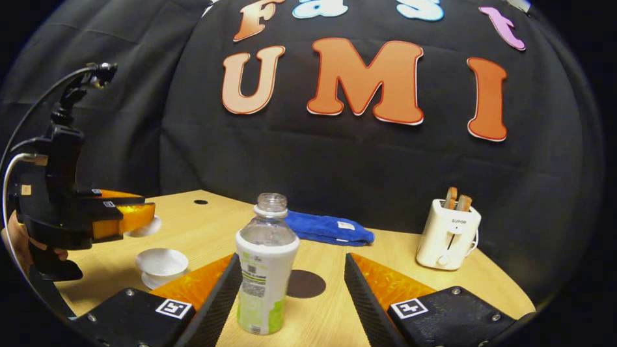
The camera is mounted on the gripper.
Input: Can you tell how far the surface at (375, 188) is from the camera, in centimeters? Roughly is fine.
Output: 56 centimeters
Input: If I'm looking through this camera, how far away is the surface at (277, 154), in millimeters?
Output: 652 millimeters
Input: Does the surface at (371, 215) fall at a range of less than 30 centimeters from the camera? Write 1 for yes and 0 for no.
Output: 0
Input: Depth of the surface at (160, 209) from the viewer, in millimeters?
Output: 497 millimeters
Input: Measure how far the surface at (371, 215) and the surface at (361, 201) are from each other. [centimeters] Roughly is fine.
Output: 6 centimeters
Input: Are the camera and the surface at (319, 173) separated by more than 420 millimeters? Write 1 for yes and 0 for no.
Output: 1
